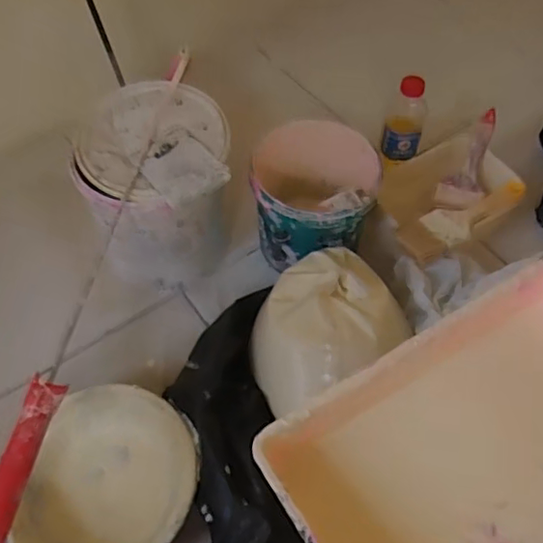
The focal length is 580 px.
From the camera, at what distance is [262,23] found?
3.850ft

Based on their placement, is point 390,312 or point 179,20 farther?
point 179,20

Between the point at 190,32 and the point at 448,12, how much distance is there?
541 mm

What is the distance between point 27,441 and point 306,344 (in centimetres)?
30.2

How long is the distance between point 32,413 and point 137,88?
1.386 feet

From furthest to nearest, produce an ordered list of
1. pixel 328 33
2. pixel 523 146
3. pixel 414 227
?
pixel 328 33 > pixel 523 146 > pixel 414 227

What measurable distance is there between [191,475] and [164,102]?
440mm

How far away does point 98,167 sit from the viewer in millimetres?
670

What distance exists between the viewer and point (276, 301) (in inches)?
27.24

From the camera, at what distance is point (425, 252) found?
28.42 inches

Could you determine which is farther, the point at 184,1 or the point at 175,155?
the point at 184,1

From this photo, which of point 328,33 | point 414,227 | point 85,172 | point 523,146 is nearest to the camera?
point 85,172

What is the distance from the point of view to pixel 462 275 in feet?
2.391

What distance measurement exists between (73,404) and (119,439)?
7.0 cm

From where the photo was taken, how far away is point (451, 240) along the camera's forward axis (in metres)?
0.740

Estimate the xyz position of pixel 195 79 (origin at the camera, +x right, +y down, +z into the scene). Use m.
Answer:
(-0.153, -0.386, 1.162)

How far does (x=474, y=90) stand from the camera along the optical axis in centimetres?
119.2

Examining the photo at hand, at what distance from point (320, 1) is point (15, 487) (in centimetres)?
107.2

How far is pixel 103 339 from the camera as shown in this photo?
2.498 ft

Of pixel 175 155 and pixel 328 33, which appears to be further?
pixel 328 33

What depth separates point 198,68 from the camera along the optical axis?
1154 millimetres

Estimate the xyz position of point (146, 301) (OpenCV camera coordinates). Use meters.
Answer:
(-0.177, 0.043, 0.814)

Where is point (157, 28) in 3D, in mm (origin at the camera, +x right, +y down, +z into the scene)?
(-213, -456, 1083)
